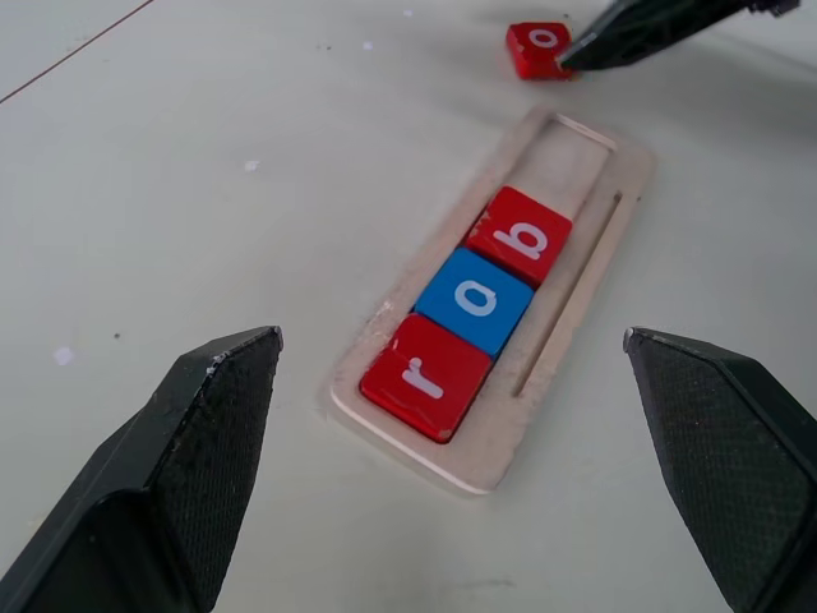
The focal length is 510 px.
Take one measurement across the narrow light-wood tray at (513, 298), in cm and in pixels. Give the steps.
Actual size: about 5.9 cm
Edges: (420, 249), (573, 330)
Size in the image = sqrt((573 - 420)^2 + (330 - 249)^2) = 173 px
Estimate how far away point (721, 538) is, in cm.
7.2
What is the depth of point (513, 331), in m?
0.167
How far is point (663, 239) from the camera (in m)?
0.188
